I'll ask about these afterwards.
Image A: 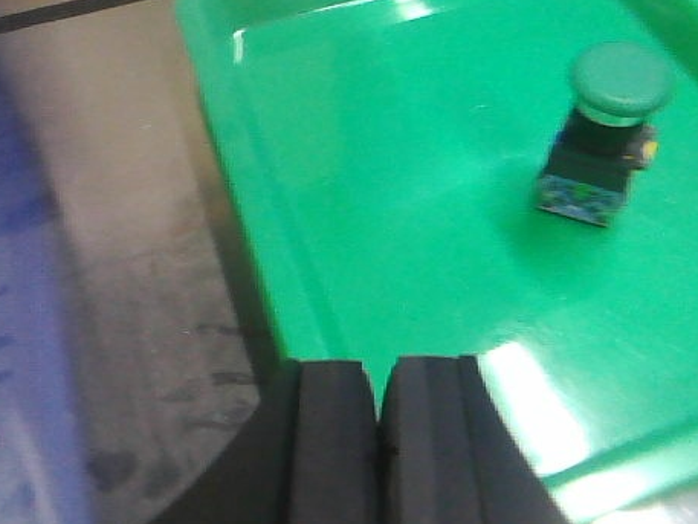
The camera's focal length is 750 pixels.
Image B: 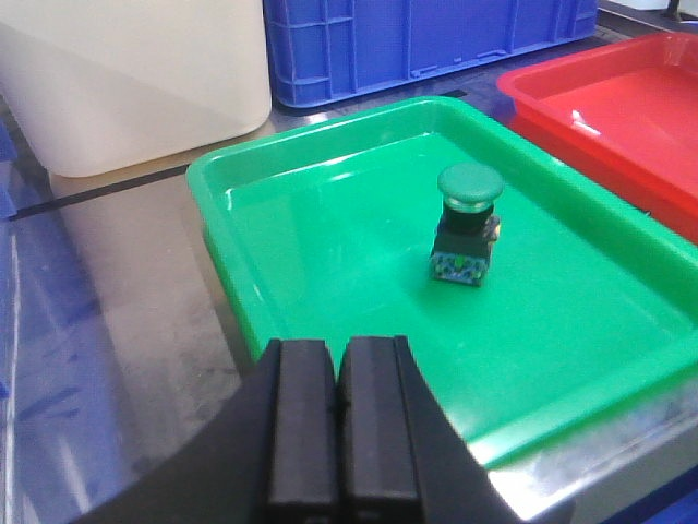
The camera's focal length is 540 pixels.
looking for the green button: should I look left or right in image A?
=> Right
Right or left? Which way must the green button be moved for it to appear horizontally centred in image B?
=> Left
